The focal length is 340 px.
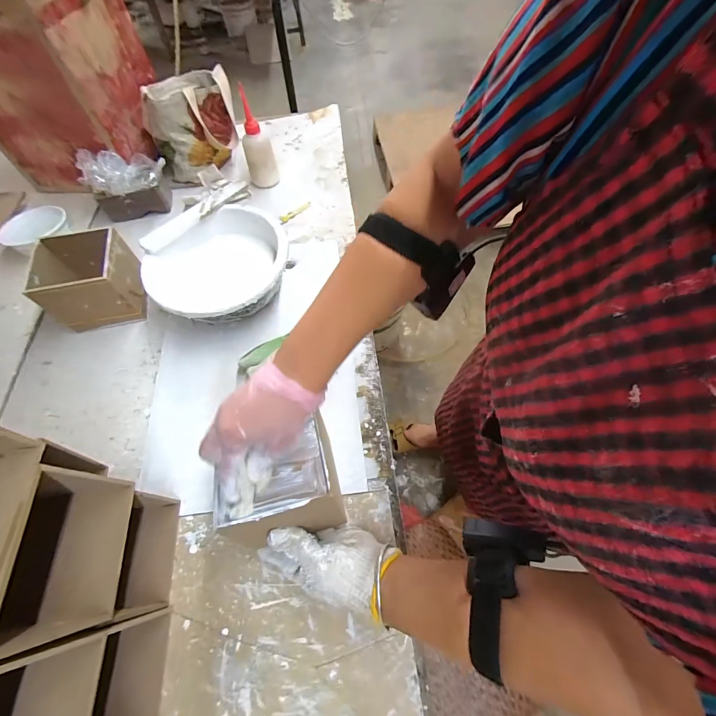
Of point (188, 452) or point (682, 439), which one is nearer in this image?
point (682, 439)

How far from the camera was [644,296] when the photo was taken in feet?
0.449

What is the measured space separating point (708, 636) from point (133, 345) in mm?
674

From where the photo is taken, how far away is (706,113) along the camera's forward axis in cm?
11.7

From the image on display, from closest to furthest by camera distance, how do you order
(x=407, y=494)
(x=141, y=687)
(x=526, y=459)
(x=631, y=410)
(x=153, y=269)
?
(x=631, y=410)
(x=526, y=459)
(x=141, y=687)
(x=153, y=269)
(x=407, y=494)

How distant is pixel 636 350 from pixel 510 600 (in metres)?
0.208

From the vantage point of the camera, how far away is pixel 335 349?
284mm

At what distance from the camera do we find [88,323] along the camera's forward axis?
0.554m

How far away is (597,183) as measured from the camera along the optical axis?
0.512 feet

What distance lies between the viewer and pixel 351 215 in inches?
26.33

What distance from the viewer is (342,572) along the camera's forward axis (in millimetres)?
325

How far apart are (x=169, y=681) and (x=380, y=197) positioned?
1.854m

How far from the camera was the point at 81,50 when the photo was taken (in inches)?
22.91

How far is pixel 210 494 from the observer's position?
0.443m

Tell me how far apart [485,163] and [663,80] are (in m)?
0.083

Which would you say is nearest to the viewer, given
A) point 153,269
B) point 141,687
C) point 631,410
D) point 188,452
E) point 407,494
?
point 631,410

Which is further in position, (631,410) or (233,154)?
(233,154)

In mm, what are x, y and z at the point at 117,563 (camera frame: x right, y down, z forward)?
(-221, 188, 312)

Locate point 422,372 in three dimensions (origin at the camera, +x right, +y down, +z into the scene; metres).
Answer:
(0.241, 0.055, 1.276)

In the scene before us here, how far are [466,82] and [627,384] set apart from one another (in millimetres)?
2716

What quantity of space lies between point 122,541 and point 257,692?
0.686ft

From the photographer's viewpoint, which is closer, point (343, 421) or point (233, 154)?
point (343, 421)

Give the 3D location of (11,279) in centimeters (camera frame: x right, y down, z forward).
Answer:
(-60.8, -13.8, 59.8)
